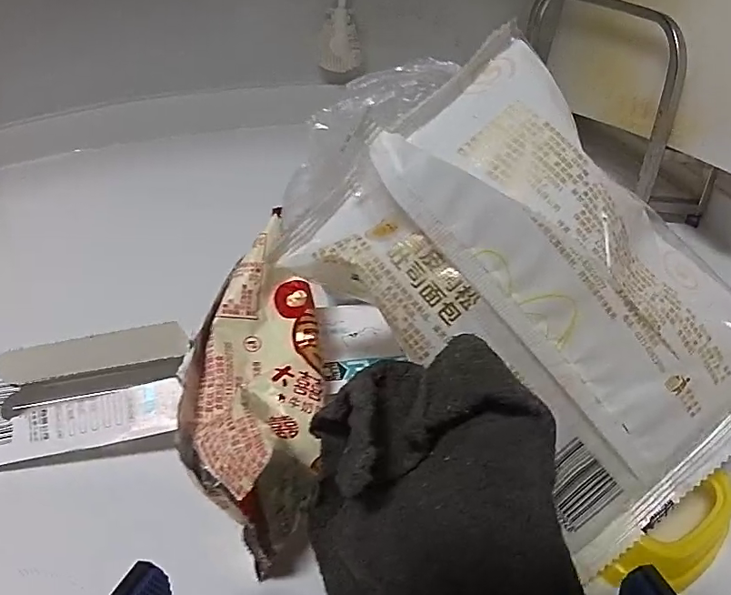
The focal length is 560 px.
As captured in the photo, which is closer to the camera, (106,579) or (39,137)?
(106,579)

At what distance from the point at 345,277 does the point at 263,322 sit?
49 mm

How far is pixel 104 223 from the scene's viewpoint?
34.5 centimetres

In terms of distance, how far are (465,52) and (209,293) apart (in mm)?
392

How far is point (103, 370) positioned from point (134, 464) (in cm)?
3.7

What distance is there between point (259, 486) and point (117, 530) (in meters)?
0.07

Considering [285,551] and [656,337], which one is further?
[285,551]

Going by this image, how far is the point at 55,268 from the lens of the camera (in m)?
0.30

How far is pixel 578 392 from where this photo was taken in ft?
0.46

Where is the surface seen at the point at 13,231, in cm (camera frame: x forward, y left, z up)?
(34.0, 24.9, 5.9)

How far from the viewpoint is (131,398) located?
0.19 m

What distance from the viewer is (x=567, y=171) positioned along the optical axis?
0.452 ft

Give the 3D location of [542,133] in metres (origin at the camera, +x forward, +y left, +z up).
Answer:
(0.142, -0.046, 0.046)

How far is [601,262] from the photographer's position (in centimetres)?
13.3

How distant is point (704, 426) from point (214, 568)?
156 millimetres

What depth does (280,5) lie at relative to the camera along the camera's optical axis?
1.509 ft

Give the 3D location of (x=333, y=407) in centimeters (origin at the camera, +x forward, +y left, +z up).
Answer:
(14.1, 0.8, -2.8)

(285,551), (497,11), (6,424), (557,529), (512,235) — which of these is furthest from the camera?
(497,11)

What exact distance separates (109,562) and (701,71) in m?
0.44

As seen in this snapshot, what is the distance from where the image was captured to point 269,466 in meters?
0.13

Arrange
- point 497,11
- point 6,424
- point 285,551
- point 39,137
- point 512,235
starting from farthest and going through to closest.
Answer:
point 497,11 > point 39,137 > point 6,424 > point 285,551 > point 512,235

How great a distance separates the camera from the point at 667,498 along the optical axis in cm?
14.6

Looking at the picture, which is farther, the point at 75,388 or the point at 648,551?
the point at 75,388
